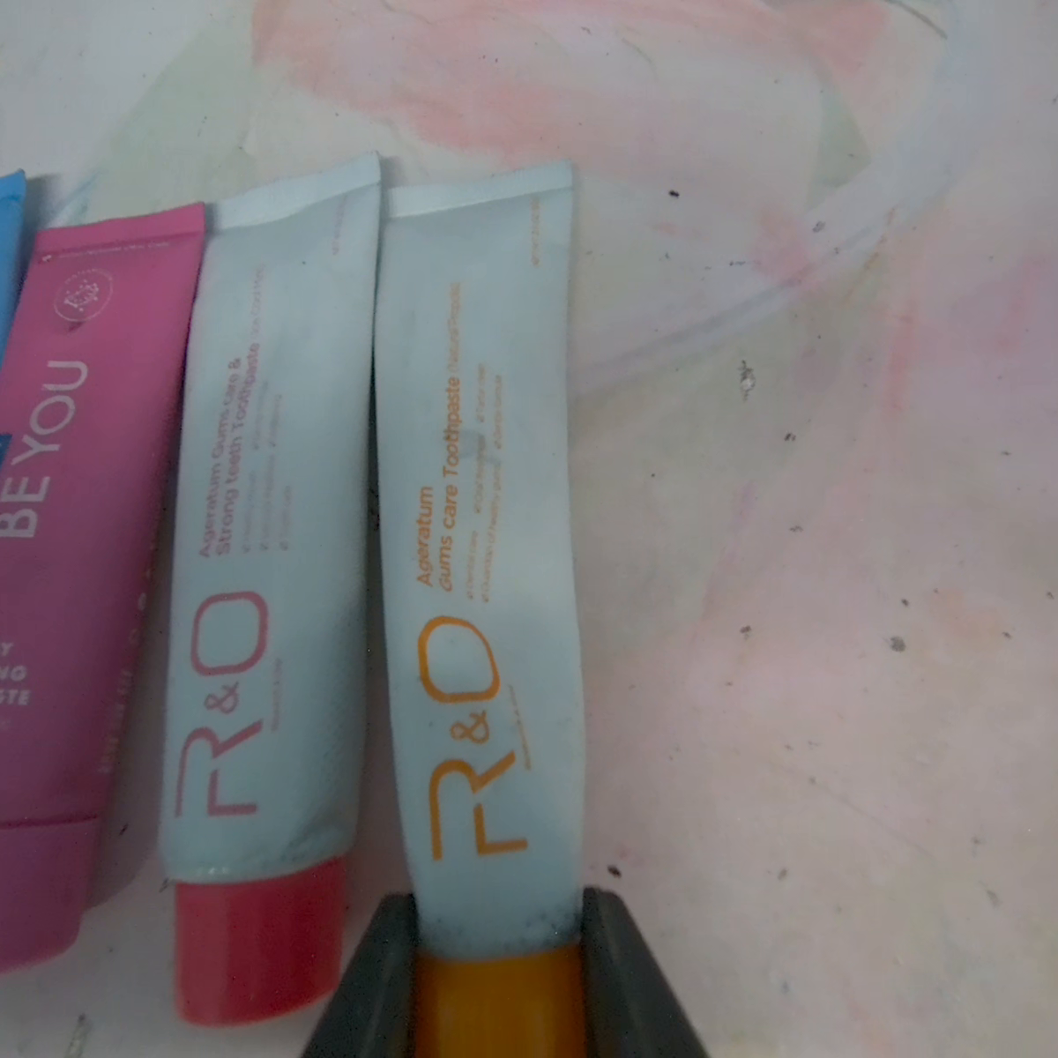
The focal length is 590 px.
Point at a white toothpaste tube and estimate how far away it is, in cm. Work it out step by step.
Pixel: (271, 509)
Opposite edges: (172, 584), (364, 592)
Size in the image = sqrt((364 - 172)^2 + (592 - 584)^2) = 192 px
True size ≈ 3.6 cm
Distance from the camera = focal length * true size / size in the image = 590 * 3.6 / 192 = 11.1 cm
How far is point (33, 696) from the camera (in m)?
0.107
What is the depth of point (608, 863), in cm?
11.9
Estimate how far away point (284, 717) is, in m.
0.101
